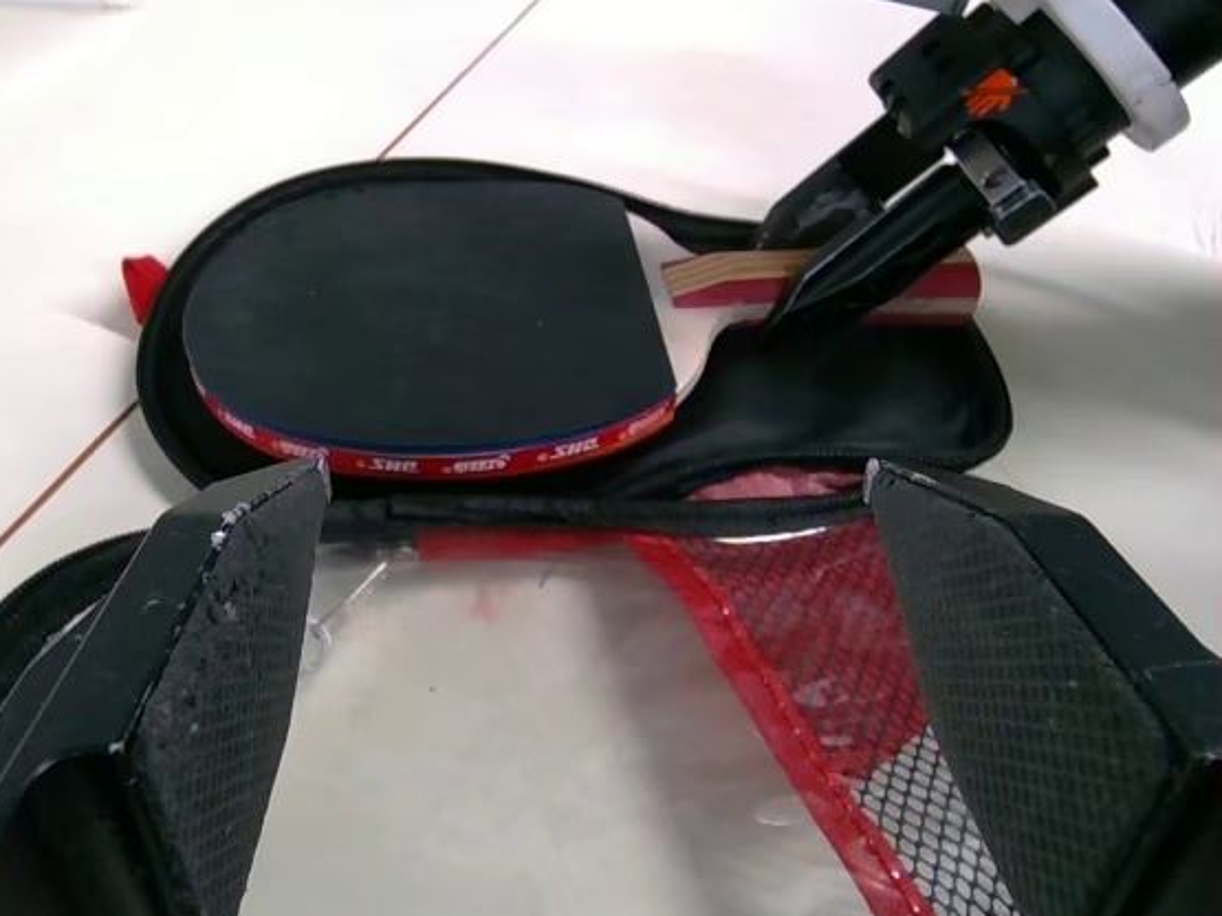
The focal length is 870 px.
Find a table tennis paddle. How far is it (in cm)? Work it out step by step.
Pixel: (432, 331)
Edge pixels: (183, 331), (718, 331)
Span in the image = 718 - 183 = 535 px
Actual span ≈ 16.0 cm
Distance from the camera = focal length × actual span / span in the image = 870 × 16.0 / 535 = 26.0 cm
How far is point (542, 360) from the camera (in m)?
0.252
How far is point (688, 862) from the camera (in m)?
0.188
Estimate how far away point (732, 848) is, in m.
0.190
